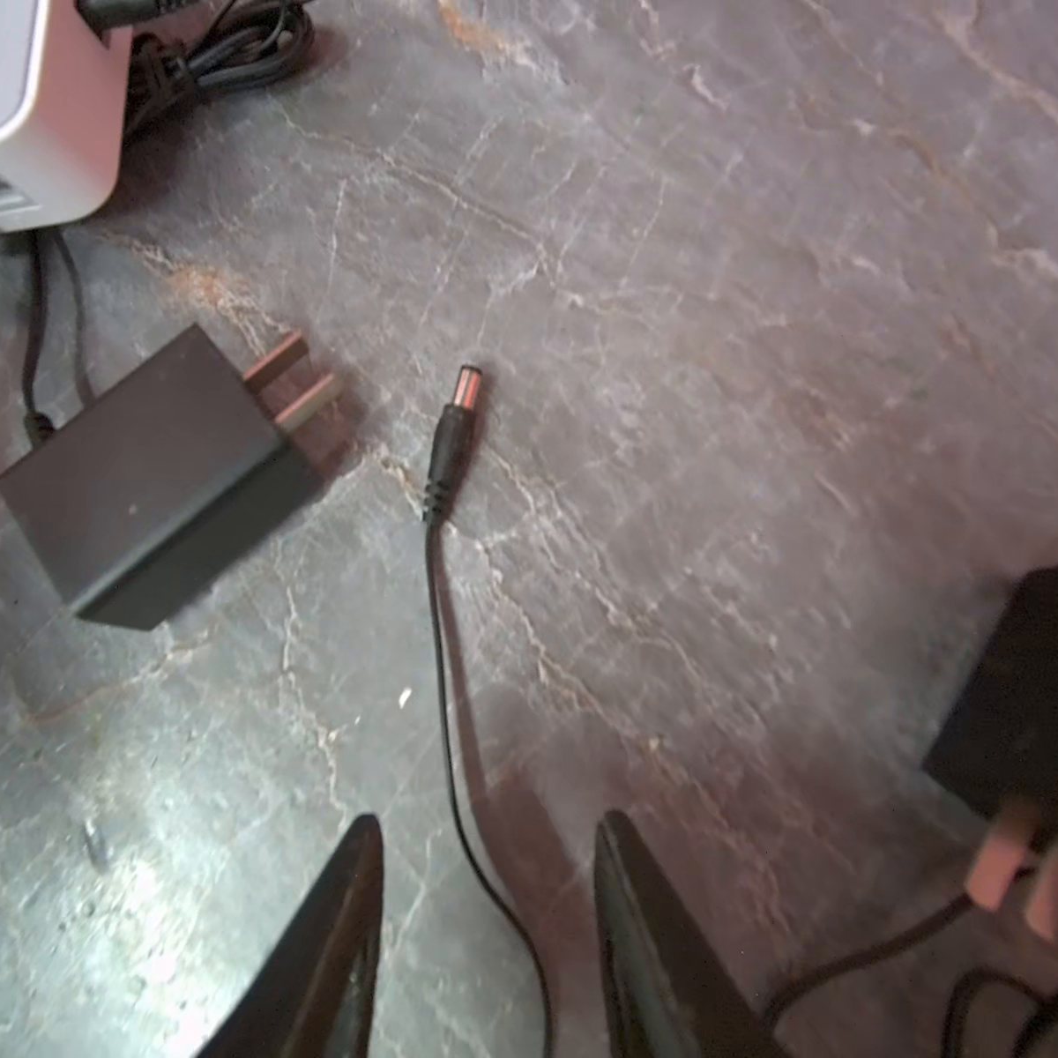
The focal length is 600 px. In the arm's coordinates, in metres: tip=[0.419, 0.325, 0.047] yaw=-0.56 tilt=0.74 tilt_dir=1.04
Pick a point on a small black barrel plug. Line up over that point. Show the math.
Small black barrel plug: at (455, 430)
Where the gripper would land: (476, 813)
Error right in the picture ≈ -0.005 m
Error up in the picture ≈ 0.077 m
Picture right, in the arm's axes = (cos(yaw), sin(yaw)) = (cos(-0.56), sin(-0.56)) = (0.847, -0.531)
Picture up, in the arm's axes = (-sin(yaw), cos(yaw)) = (0.531, 0.847)
Move = error right × picture right + error up × picture up = -0.005 × (0.847, -0.531) + 0.077 × (0.531, 0.847) = (0.037, 0.068) m
Target = tip + move = (0.419, 0.325) + (0.037, 0.068) = (0.456, 0.393) m
Length of the move = √(0.037² + 0.068²) = 0.077 m
Lined up before the move (within 0.02 m)? 0.077 ≥ 0.02, so no
